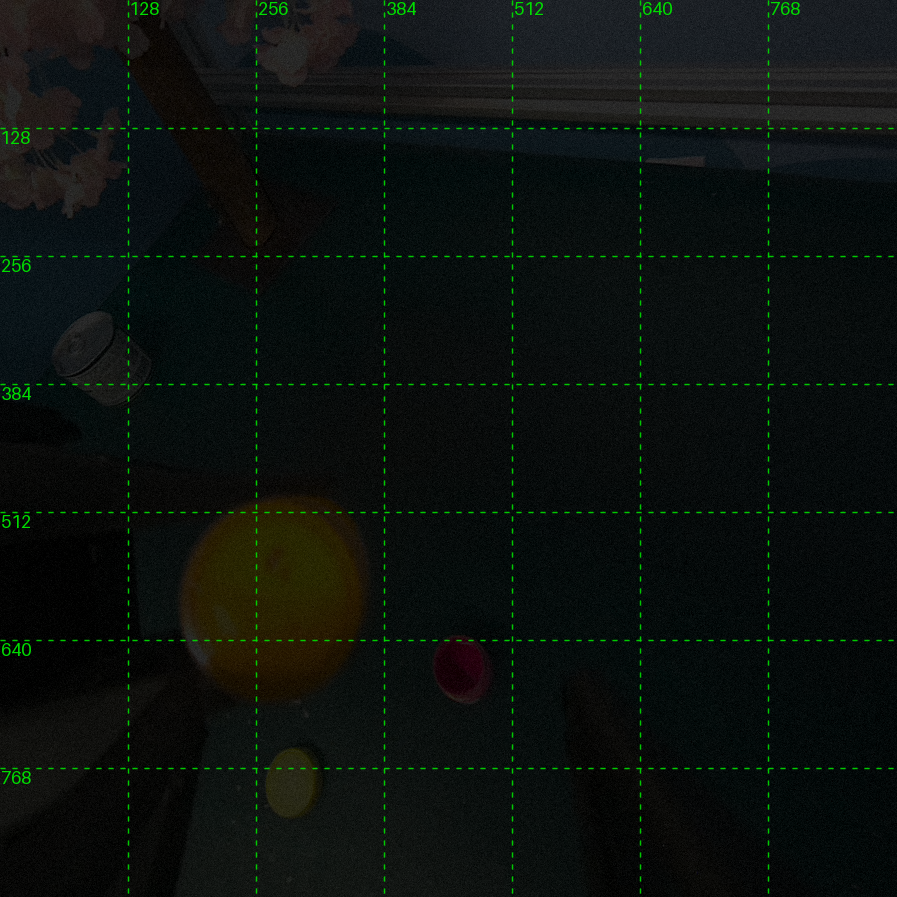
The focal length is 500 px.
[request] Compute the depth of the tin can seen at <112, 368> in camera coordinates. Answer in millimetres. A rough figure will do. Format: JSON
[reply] {"answer_mm": 524}
